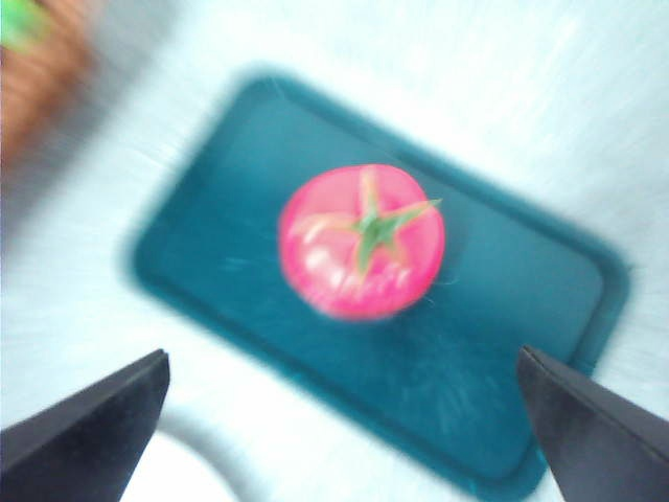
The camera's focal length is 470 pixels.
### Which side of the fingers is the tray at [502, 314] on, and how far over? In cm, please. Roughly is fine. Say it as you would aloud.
right by nine centimetres

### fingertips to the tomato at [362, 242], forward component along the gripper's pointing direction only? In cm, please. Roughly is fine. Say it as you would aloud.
nine centimetres

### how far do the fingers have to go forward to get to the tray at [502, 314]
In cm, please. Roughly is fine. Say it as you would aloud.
thirteen centimetres

